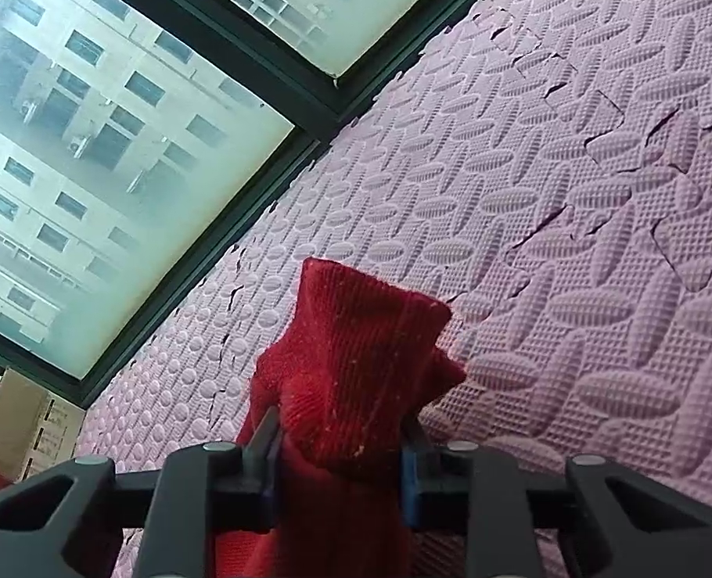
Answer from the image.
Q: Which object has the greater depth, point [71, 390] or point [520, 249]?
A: point [71, 390]
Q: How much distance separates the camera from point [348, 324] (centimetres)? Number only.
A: 12.7
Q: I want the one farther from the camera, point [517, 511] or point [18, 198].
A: point [18, 198]
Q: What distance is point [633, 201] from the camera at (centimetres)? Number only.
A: 18.3
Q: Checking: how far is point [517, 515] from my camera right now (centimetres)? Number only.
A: 7.3
